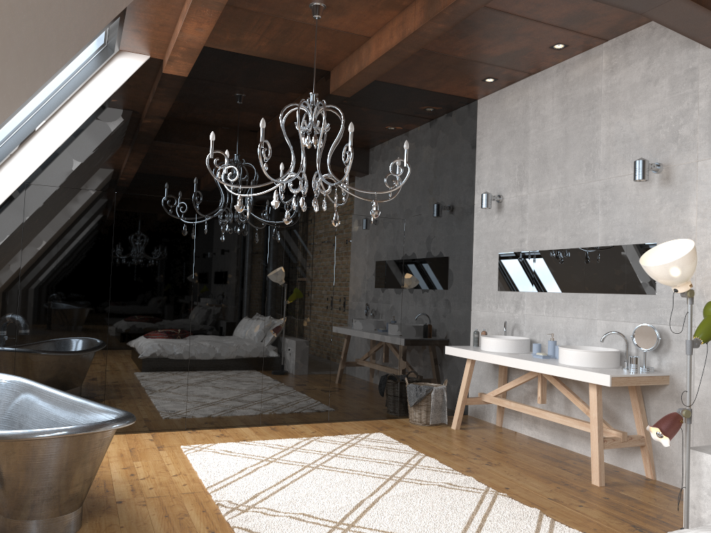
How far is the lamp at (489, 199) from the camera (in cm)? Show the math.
Opposite edges: (481, 200), (502, 200)
Real span ≈ 21.7 cm
Span in the image = 502 − 481 = 21 px
Focal length ≈ 620 px
Distance from the camera = focal length × real span / span in the image = 620 × 21.7 / 21 = 640.7 cm
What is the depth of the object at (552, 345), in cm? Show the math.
Opposite edges: (552, 333), (552, 357)
Real span ≈ 20.3 cm
Span in the image = 357 − 333 = 24 px
Distance from the camera = focal length × real span / span in the image = 620 × 20.3 / 24 = 524.4 cm
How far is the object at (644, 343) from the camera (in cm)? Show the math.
Opposite edges: (635, 327), (648, 371)
Real span ≈ 32.8 cm
Span in the image = √((648 − 635)² + (371 − 327)²) = 46 px
Distance from the camera = focal length × real span / span in the image = 620 × 32.8 / 46 = 442.1 cm
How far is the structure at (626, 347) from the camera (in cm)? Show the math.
Opposite edges: (601, 337), (627, 357)
Real span ≈ 24.4 cm
Span in the image = √((627 − 601)² + (357 − 337)²) = 33 px
Distance from the camera = focal length × real span / span in the image = 620 × 24.4 / 33 = 458.4 cm
